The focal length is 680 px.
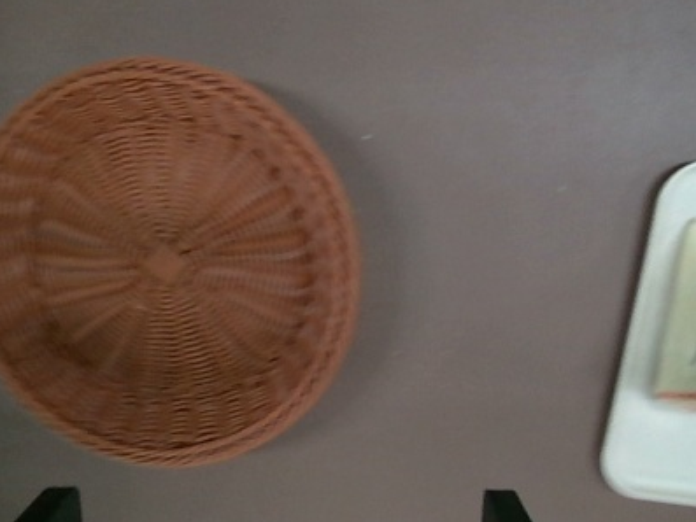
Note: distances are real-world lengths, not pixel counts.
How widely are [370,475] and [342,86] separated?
30.8 cm

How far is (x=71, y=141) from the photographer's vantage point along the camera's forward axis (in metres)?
0.496

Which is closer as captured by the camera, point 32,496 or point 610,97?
point 610,97

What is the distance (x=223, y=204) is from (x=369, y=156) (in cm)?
11.3

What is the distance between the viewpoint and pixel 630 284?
51.4 centimetres

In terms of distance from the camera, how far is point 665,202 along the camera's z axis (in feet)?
1.633

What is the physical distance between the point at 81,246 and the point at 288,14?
9.16 inches

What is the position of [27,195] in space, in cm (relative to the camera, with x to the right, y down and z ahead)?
(-23.8, -4.9, 50.2)

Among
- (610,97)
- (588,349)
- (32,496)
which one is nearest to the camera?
(610,97)

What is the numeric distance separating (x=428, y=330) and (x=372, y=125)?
6.36 inches

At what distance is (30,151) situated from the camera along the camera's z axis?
0.485 m

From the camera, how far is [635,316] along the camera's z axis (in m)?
0.513

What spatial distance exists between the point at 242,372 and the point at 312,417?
70mm

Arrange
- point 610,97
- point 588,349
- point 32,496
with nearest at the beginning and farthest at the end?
point 610,97
point 588,349
point 32,496

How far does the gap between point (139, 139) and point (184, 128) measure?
0.115 feet

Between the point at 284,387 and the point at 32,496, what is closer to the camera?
the point at 284,387

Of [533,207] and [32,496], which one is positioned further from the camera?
[32,496]

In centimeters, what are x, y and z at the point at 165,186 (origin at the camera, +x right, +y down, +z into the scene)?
(-13.5, -5.5, 50.3)

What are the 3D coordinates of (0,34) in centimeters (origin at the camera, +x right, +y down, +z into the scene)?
(-25.9, -16.9, 50.6)

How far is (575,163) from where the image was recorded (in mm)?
501

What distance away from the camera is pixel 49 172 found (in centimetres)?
50.2

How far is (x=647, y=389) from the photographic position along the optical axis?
52.2 centimetres

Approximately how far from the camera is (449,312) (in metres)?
0.525
